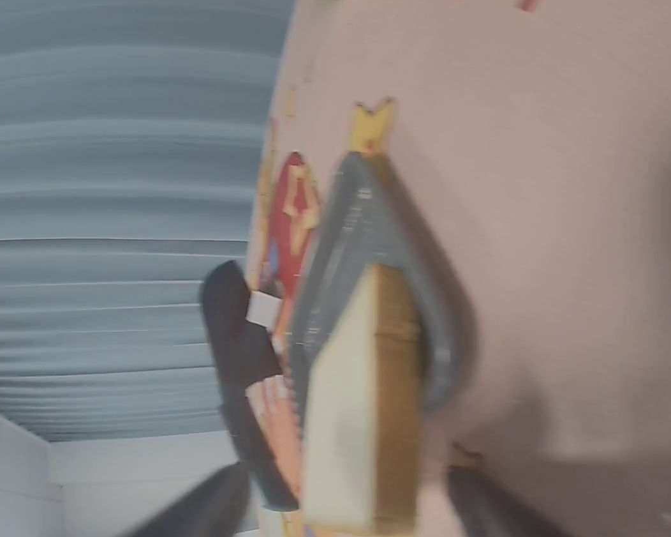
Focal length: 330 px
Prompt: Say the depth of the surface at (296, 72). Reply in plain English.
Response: Estimated at 11.3 inches.

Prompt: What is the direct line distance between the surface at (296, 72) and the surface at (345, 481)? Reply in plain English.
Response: Roughly 12.6 inches.

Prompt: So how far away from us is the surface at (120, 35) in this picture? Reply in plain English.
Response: Looks like 24.0 inches.

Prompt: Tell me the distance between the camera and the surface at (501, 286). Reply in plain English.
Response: Roughly 3.0 inches from the viewpoint.

